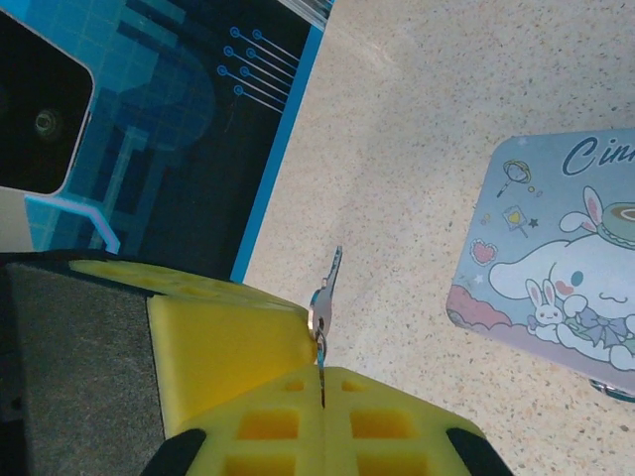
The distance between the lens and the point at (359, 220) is 0.476 m.
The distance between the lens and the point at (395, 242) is 0.417 m.
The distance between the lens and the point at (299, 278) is 0.549 m.
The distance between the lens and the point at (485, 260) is 0.245 m.
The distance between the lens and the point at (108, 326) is 0.079 m.
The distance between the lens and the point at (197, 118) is 0.689 m.
